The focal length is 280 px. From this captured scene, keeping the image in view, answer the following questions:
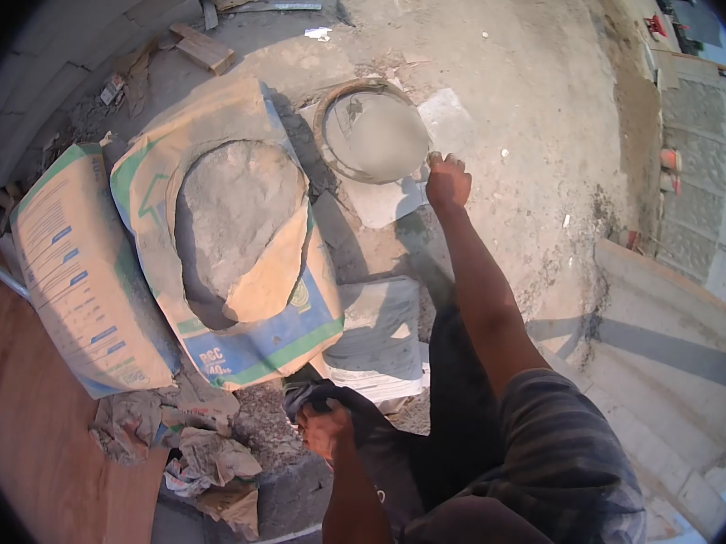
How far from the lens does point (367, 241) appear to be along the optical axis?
899 mm

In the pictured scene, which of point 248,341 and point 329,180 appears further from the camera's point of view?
point 329,180

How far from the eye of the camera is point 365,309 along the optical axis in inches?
32.18

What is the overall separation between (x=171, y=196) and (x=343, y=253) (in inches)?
21.74

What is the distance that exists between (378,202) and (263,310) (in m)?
0.438

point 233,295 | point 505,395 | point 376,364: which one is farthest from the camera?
point 376,364

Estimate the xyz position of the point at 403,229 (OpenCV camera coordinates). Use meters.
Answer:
(0.132, -0.138, 0.901)

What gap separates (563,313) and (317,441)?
1737mm

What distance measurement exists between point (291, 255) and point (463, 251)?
327 mm

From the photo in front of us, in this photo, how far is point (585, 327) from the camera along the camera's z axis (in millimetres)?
1728

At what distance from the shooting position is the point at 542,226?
1207 millimetres

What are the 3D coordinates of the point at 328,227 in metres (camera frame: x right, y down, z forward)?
(-0.103, -0.132, 0.827)

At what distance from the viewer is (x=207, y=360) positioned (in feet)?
1.668

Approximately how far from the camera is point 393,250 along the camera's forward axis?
957mm

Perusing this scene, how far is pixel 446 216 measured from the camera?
46.0 cm

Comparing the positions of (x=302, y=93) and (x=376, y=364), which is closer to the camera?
(x=302, y=93)

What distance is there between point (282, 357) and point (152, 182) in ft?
1.536

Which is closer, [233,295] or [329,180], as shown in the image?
[233,295]

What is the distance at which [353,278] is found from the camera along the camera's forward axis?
93.1cm

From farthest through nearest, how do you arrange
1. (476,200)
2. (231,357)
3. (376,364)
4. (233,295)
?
(476,200)
(376,364)
(233,295)
(231,357)

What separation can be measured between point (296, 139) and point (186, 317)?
20.60 inches

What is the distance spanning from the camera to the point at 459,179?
18.78 inches

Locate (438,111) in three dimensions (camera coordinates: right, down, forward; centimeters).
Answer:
(23.1, -50.6, 75.1)
